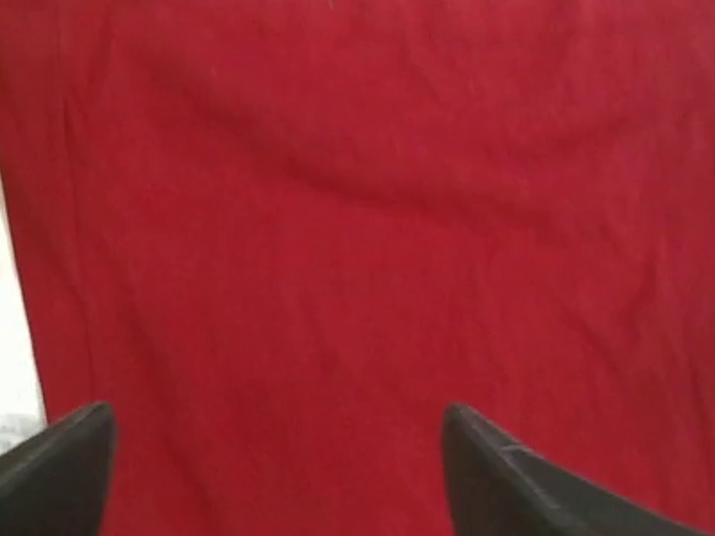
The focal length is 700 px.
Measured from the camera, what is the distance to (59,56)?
12.48 inches

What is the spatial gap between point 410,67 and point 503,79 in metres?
0.059

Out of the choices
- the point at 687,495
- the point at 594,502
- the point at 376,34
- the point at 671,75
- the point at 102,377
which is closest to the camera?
the point at 594,502

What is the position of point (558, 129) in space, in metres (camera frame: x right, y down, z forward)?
(0.116, -0.080, 0.426)

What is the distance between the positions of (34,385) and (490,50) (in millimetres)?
302

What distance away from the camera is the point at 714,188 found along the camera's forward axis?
0.470 m

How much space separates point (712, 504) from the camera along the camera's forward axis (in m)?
0.429

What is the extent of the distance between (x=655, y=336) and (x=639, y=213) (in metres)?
0.075

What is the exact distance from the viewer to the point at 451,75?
1.318 feet

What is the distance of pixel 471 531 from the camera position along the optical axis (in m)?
0.126

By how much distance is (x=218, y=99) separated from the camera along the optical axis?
0.345 m

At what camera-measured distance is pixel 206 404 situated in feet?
1.044

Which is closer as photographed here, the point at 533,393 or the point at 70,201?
the point at 70,201

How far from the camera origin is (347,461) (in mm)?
341

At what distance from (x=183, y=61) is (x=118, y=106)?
0.039 m

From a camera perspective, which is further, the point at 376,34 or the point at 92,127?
the point at 376,34

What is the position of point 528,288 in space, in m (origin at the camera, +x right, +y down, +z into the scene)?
(0.095, 0.012, 0.400)

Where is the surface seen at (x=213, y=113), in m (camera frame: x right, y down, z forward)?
(-0.070, -0.074, 0.343)

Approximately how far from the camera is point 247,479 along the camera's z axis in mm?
320

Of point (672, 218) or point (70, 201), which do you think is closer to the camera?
point (70, 201)

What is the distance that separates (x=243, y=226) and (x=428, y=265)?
10.1 cm

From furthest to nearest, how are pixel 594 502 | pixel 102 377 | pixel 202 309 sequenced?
1. pixel 202 309
2. pixel 102 377
3. pixel 594 502

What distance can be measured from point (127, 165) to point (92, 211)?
28 millimetres
